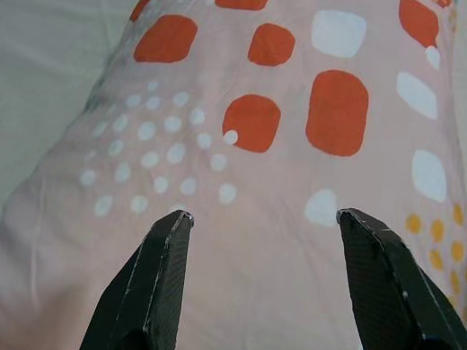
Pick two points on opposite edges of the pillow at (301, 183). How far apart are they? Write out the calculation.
Actual size ~ 32.2 cm
Opposite edges: (23, 183), (462, 183)
Apparent size = 462 - 23 = 439 px
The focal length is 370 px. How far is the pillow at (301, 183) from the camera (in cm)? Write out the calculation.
Depth = focal length * actual size / apparent size = 370 * 32.2 / 439 = 27.1 cm
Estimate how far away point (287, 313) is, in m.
0.220
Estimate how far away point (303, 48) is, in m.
0.296
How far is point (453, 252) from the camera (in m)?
0.258
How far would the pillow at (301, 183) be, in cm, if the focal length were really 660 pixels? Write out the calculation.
Depth = focal length * actual size / apparent size = 660 * 32.2 / 439 = 48.4 cm
